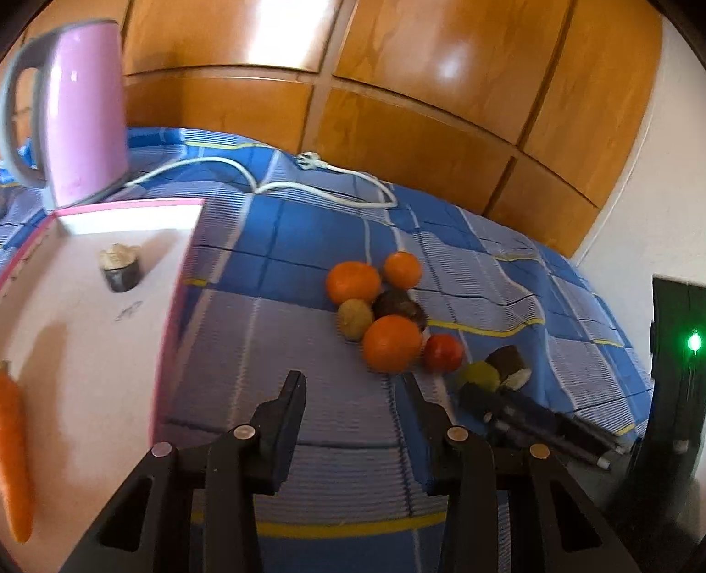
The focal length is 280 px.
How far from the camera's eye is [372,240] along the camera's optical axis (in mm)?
308

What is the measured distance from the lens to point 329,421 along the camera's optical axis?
147mm

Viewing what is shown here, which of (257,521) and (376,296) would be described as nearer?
(257,521)

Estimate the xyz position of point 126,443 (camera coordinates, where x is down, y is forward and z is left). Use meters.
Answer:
(0.077, 0.091, 0.115)

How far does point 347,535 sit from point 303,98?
1.697 feet

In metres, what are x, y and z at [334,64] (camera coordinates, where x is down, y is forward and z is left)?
(-0.357, 0.346, 0.027)

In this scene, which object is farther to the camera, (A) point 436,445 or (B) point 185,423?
(B) point 185,423

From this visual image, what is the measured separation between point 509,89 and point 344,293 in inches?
20.04

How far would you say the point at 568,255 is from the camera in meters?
0.652

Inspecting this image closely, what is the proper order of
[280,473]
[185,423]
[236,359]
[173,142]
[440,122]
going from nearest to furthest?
[280,473] → [185,423] → [236,359] → [173,142] → [440,122]

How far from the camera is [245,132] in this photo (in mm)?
401

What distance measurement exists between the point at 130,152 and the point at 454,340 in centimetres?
55.3

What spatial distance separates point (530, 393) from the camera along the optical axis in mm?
198

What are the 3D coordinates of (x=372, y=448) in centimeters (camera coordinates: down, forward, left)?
(9.1, 14.0, -1.1)

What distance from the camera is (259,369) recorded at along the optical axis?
0.159 metres

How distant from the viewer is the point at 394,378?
18.4cm

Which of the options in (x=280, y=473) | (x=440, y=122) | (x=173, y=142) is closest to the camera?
(x=280, y=473)

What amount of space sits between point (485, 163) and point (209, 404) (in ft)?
1.886

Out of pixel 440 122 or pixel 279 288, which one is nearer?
pixel 279 288

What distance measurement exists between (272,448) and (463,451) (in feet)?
0.178

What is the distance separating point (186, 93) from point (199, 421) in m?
0.490

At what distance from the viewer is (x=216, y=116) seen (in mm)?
369

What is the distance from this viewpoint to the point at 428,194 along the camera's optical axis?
48.0cm
